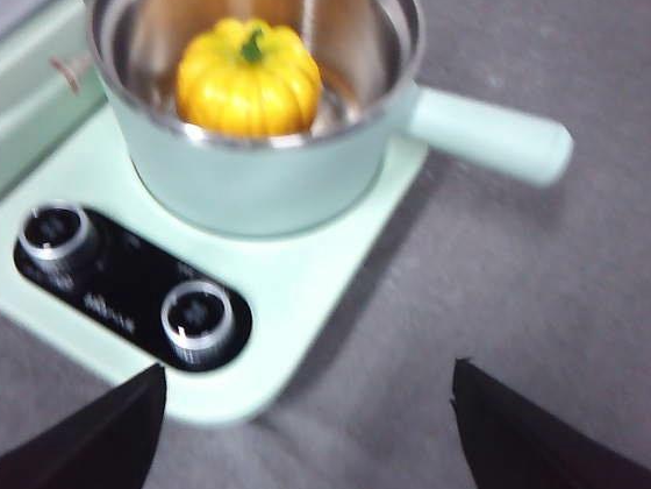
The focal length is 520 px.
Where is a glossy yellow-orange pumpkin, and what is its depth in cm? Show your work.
Position in the image: (249, 79)
Opposite edges: (176, 78), (321, 78)
Apparent span = 321 - 176 = 145 px
Physical span: about 7.9 cm
Depth = focal length * physical span / apparent span = 520 * 7.9 / 145 = 28.3 cm
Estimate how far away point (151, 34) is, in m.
0.278
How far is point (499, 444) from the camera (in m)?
0.096
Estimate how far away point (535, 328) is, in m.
0.337
